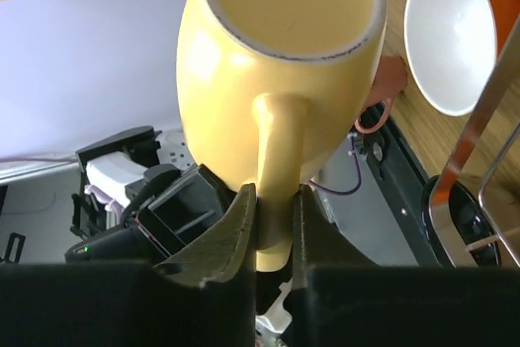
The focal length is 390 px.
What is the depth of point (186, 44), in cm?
13.7
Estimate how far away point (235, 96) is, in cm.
13.2
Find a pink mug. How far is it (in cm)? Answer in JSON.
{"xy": [390, 80], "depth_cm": 48.1}
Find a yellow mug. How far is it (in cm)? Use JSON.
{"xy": [283, 24], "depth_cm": 12.2}
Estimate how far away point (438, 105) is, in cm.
32.5
